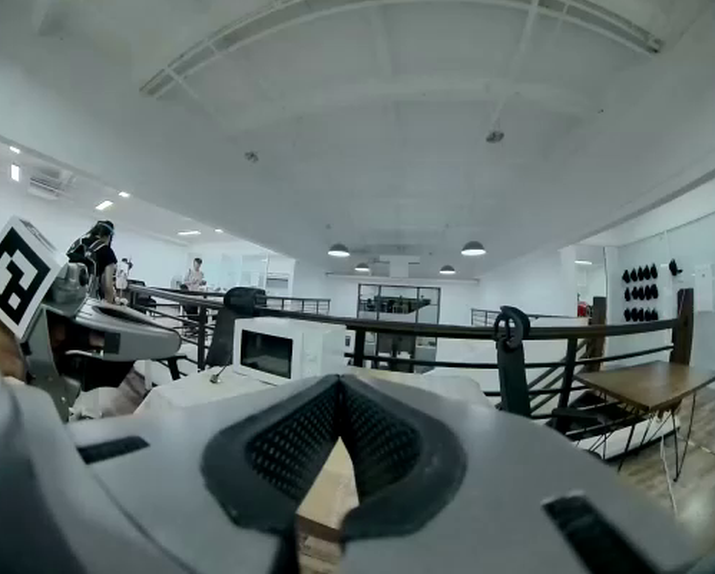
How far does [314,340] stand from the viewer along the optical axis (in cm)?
77.8

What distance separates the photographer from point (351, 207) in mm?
4503

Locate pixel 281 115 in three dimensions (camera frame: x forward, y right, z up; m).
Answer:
(2.189, -0.962, 2.188)

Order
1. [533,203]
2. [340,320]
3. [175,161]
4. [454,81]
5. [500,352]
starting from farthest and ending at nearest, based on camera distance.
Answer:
[533,203]
[175,161]
[454,81]
[340,320]
[500,352]

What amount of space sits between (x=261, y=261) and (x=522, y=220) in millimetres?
6906

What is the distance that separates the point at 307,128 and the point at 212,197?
188.4 centimetres

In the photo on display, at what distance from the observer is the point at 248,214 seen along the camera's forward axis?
12.175 ft

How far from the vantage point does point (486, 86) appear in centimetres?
168.1

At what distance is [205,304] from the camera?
58.15 inches

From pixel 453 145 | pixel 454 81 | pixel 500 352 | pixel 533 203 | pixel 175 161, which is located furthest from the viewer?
pixel 533 203

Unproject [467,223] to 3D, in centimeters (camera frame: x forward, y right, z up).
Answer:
(461.9, 258.2, 144.3)

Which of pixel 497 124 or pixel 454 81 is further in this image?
pixel 497 124

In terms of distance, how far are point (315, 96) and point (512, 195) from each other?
3.78 m

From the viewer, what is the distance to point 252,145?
2.56 metres

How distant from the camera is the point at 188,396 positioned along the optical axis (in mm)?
598

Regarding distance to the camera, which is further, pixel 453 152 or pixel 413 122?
pixel 453 152

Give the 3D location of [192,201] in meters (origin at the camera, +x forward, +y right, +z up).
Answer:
(2.729, -2.605, 1.312)

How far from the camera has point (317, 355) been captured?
2.529 ft

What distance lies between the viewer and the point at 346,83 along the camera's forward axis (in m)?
1.87

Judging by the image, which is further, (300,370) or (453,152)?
(453,152)

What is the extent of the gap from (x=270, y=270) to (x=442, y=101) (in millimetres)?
5946

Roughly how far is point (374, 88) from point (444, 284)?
21.195 ft

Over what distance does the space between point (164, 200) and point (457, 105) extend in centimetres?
427.5
